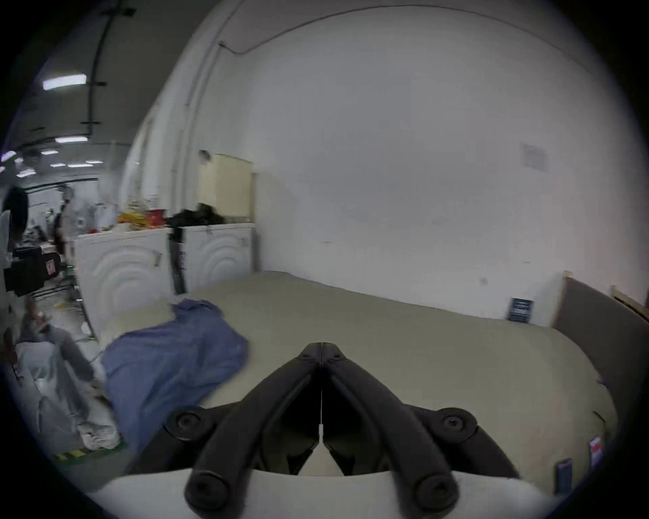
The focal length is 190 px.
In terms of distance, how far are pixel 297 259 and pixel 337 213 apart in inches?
17.47

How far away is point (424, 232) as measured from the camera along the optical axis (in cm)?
95.6

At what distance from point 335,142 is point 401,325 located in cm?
112.7

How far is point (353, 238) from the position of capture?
1.154 m

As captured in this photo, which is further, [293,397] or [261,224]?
[261,224]

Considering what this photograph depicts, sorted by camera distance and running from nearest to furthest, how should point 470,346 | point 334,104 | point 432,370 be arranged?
point 432,370
point 470,346
point 334,104

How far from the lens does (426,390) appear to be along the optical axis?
1.244 ft

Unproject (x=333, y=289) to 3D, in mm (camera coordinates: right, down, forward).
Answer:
(54, 174, 1134)

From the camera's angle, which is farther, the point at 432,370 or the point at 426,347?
the point at 426,347

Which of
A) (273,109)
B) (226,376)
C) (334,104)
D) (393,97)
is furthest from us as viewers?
(273,109)

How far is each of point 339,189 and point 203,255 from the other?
0.937 meters

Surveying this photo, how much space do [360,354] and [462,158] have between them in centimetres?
109.3

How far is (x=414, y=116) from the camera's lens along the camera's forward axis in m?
0.847

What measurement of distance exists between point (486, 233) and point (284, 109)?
1.680m

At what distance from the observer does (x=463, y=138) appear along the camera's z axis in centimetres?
75.0

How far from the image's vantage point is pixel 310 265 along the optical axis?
1328 millimetres

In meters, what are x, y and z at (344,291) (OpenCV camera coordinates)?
(0.118, 0.185, 1.123)

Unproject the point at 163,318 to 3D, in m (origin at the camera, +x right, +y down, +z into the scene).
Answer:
(-0.645, 0.234, 0.565)

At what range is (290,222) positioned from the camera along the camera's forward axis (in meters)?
1.354

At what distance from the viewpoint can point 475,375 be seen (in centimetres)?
39.4

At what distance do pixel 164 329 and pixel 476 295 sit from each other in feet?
4.794

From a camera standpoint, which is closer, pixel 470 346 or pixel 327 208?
pixel 470 346

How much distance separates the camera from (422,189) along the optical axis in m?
0.923
